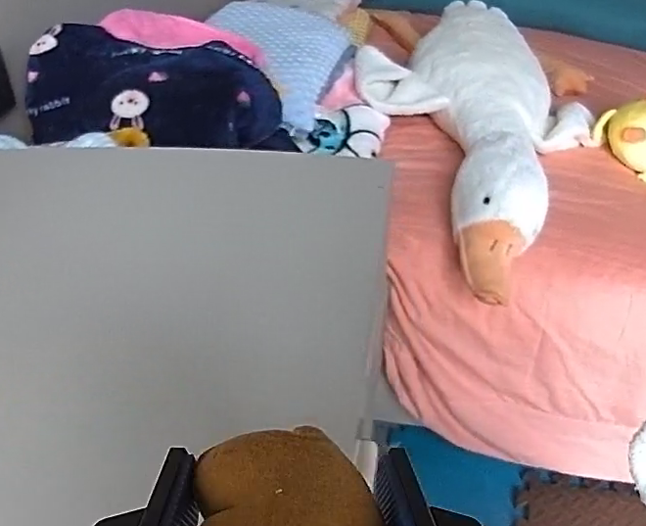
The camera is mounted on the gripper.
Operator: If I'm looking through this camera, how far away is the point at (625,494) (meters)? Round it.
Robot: 0.99 meters, roughly.
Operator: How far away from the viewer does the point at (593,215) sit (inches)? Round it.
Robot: Roughly 35 inches.
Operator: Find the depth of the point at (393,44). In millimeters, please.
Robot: About 1513 millimeters.
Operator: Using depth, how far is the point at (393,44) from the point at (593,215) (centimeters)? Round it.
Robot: roughly 83 centimeters
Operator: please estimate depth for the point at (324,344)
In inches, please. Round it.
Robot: I'd say 11 inches.
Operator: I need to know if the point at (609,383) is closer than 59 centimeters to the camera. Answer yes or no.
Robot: No
